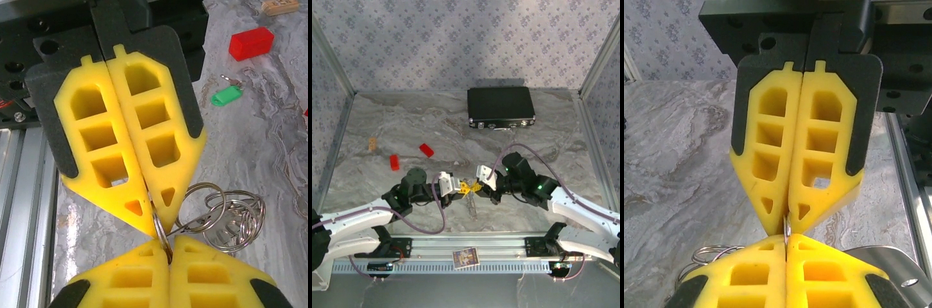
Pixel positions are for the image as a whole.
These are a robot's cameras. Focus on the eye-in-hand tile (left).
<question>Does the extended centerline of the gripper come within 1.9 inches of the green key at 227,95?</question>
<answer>no</answer>
